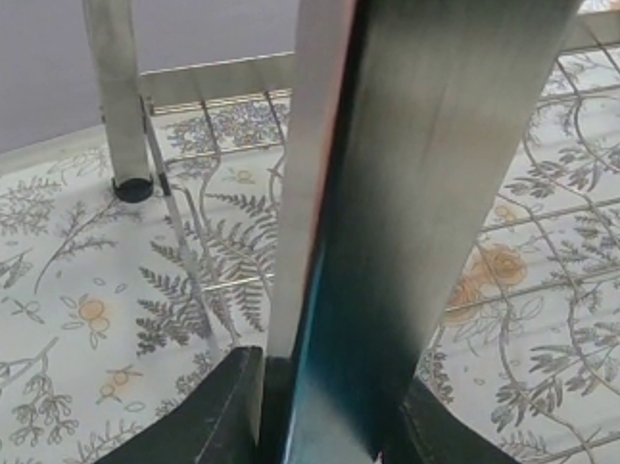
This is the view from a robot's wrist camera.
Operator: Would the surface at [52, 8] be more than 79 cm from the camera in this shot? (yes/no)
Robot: no
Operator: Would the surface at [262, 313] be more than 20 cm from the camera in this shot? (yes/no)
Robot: yes
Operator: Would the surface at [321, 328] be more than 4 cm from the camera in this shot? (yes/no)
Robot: yes
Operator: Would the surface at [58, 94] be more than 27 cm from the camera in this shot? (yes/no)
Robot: yes
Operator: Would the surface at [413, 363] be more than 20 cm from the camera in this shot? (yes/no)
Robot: no
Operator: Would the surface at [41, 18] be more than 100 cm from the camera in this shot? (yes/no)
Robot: no
